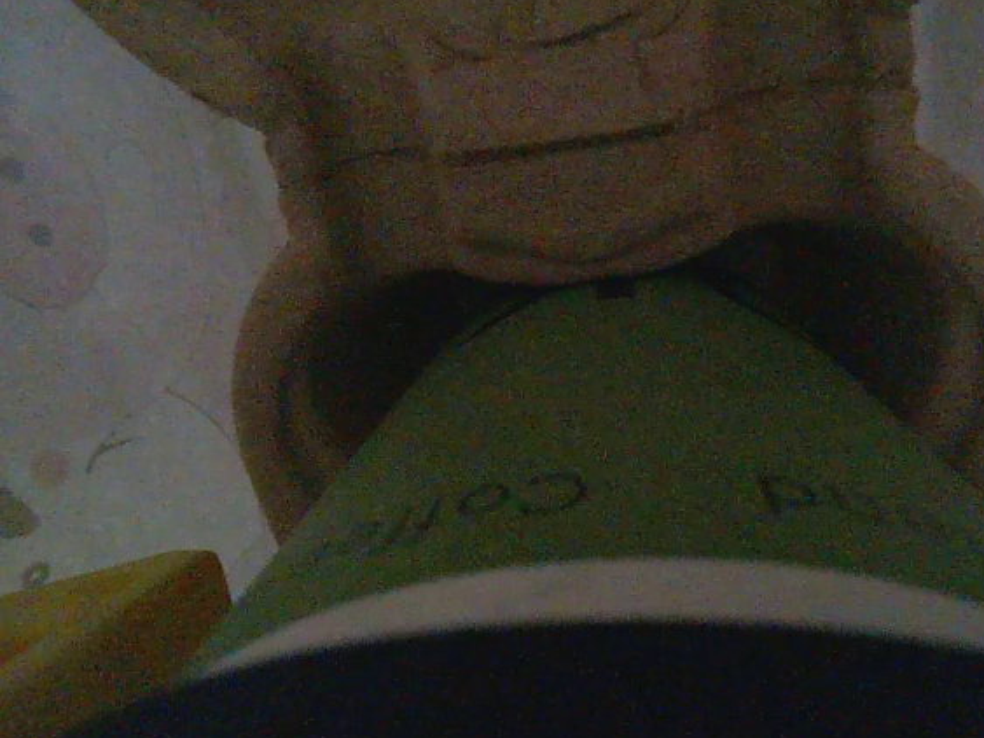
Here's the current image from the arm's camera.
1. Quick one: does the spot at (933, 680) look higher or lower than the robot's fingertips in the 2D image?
lower
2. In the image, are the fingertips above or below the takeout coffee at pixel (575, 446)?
below
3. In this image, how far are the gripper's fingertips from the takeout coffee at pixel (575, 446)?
4.2 centimeters
